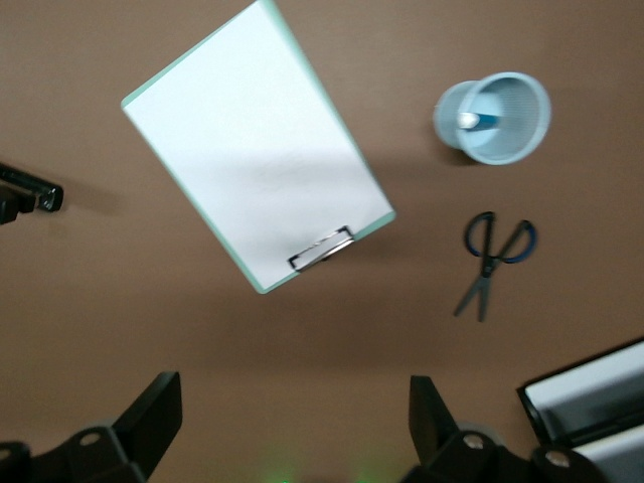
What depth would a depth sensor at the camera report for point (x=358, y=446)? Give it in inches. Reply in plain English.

Somewhere near 25 inches.

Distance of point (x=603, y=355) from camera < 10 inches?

Nope

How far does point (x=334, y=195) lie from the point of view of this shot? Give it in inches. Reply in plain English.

Around 20 inches.

